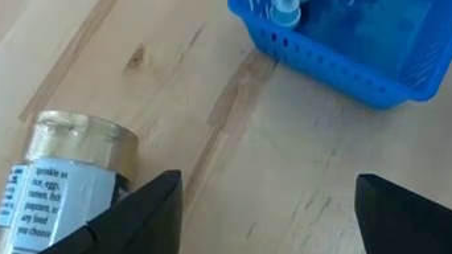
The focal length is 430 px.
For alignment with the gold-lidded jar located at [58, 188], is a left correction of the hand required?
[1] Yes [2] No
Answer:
1
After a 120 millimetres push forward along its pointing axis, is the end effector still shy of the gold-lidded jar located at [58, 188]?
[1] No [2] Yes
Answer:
1
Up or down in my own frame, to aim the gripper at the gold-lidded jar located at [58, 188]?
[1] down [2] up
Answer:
1
